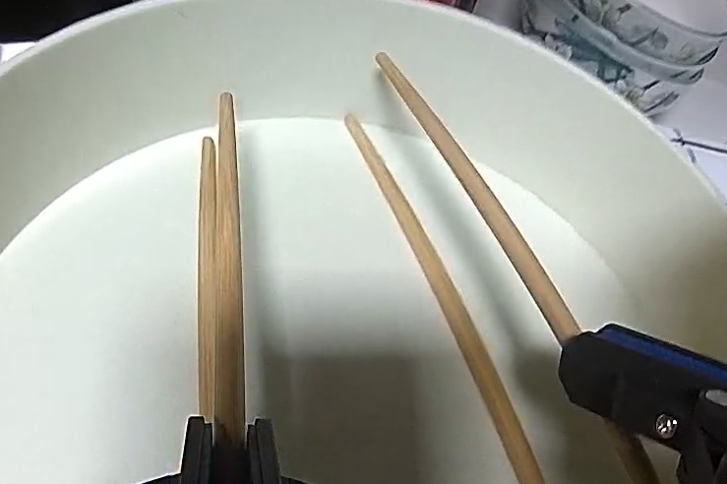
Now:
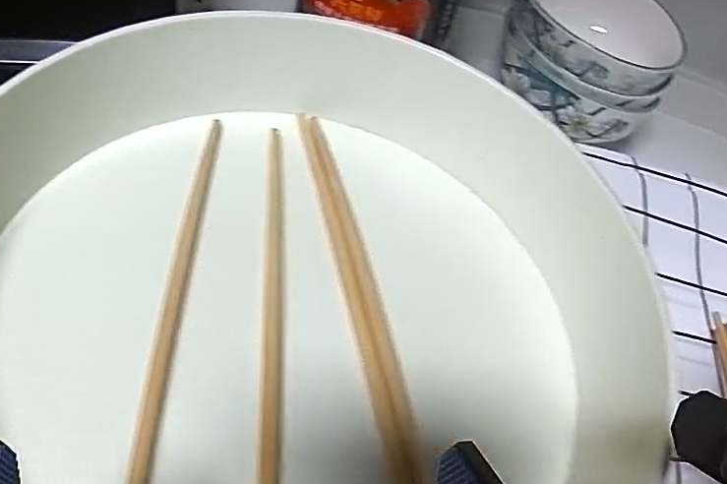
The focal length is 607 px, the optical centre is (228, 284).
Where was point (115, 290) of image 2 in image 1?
[122, 410]
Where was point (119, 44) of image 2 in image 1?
[77, 48]
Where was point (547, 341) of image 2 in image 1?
hidden
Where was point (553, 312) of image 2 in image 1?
hidden
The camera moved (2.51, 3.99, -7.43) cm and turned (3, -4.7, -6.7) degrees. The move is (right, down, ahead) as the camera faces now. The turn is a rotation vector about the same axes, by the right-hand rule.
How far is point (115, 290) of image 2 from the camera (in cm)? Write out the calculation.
Match in image 1: (122, 410)
Lens distortion: small
Corrected for the turn = (122, 410) rotated by (-3, 4.7, 6.7) degrees = (156, 431)
Parallax in y = 431 - 290 = 141 px
Pixels from centre = 431 - 284 = 147 px
Depth = (focal length · move down - pixels from centre · move ahead) / parallax = (607 · 3.99 - 147 · (-7.43)) / 141 = (2421.93 - (-1092.21)) / 141 = 3514.14 / 141 = 24.9 cm
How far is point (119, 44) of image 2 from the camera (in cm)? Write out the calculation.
Match in image 1: (77, 48)
Lens distortion: too large to triangulate
Depth ≈ 25.7 cm
